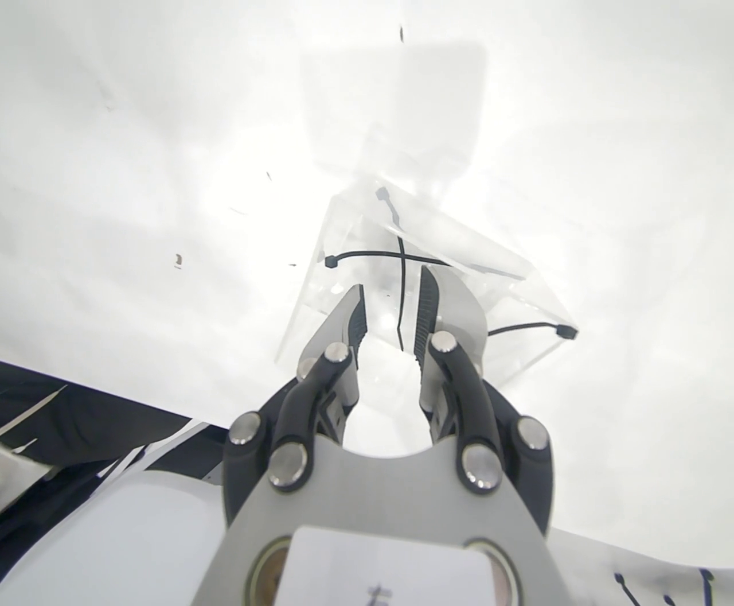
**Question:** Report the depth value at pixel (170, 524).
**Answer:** The camera is 27.2 cm from pixel (170, 524).

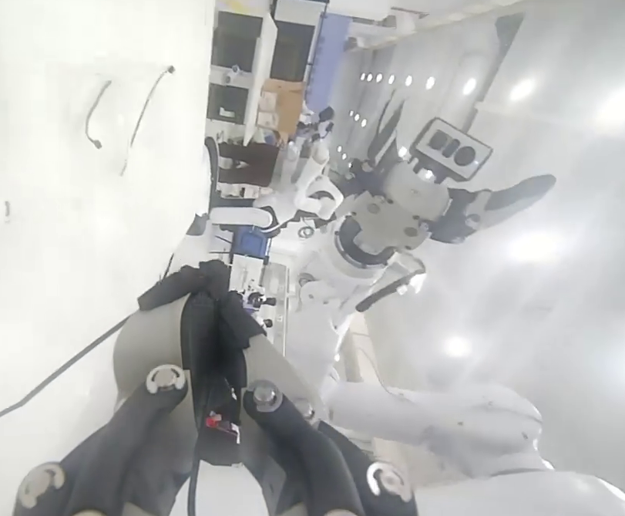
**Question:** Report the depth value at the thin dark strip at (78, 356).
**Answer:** The camera is 26.0 cm from the thin dark strip at (78, 356).

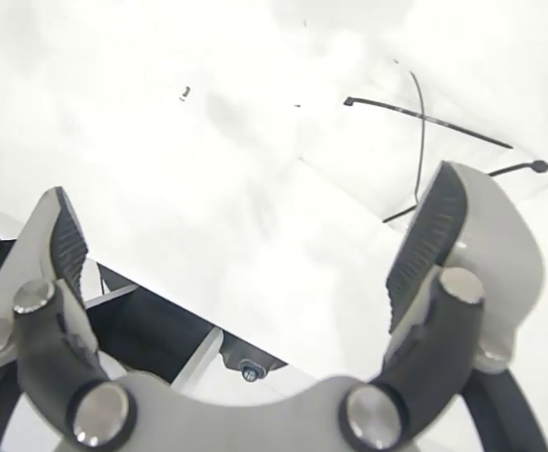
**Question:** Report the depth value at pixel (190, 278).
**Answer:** The camera is 32.4 cm from pixel (190, 278).

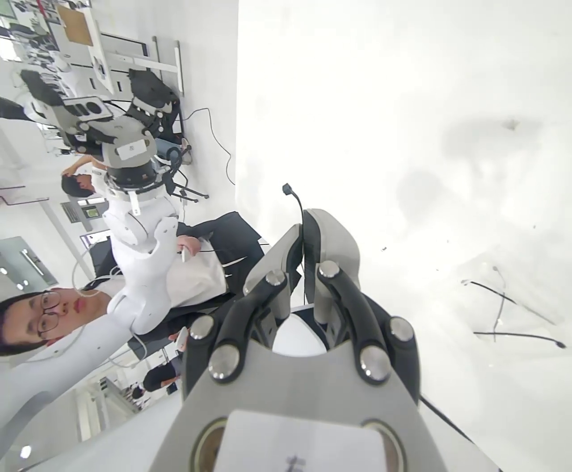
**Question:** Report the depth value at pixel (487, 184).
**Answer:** The camera is 22.0 cm from pixel (487, 184).

